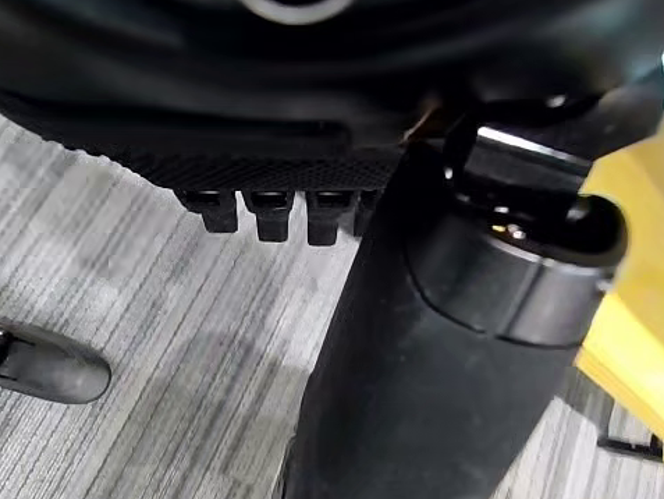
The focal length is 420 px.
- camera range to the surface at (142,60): 0.051 metres
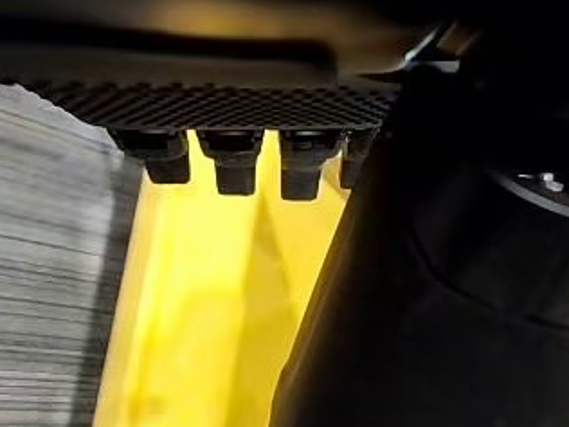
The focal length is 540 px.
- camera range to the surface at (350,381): 0.074 metres
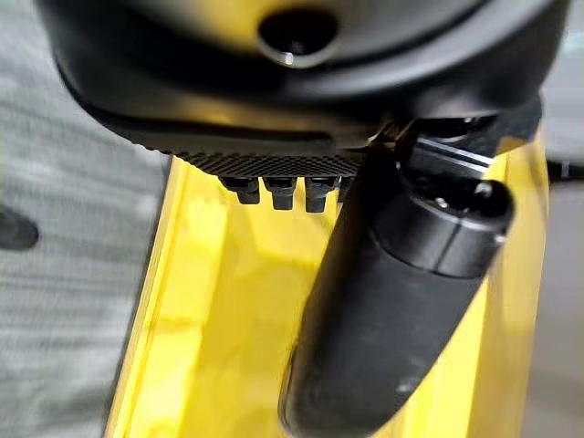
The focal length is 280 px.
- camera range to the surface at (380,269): 0.064 metres
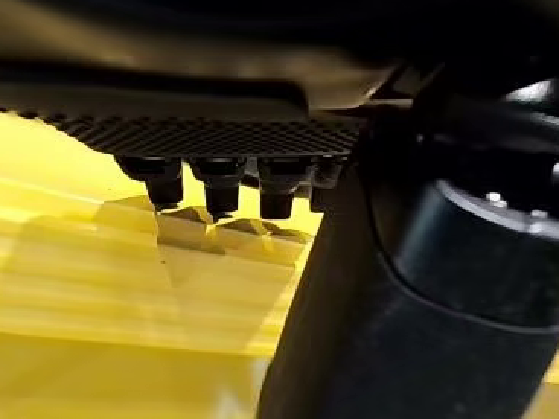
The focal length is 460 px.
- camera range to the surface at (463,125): 0.063 metres
